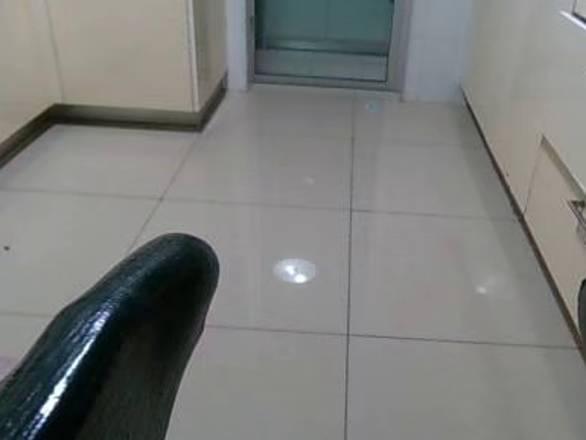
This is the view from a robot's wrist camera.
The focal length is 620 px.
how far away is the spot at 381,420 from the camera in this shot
963 mm.
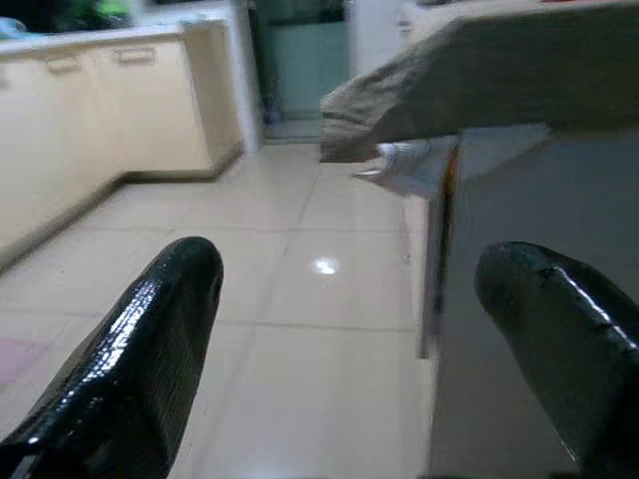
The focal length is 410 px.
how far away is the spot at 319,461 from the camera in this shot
740 mm.
